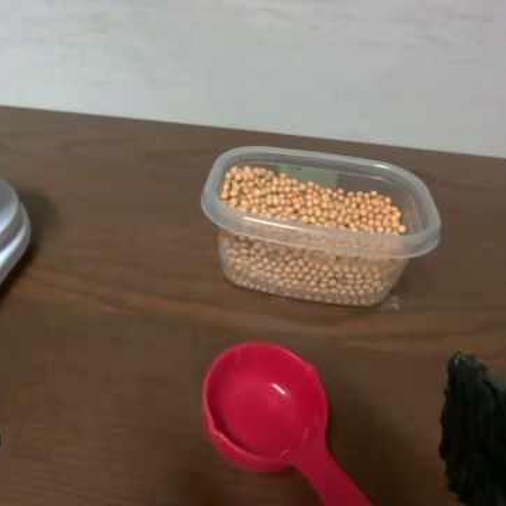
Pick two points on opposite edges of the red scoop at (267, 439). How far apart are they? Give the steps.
True span: about 5.6 cm
Endpoints: (225, 457), (327, 415)
Span in the image = sqrt((327 - 225)^2 + (457 - 415)^2) = 110 px
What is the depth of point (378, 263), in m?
0.30
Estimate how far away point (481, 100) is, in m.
0.54
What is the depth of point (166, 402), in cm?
26.2
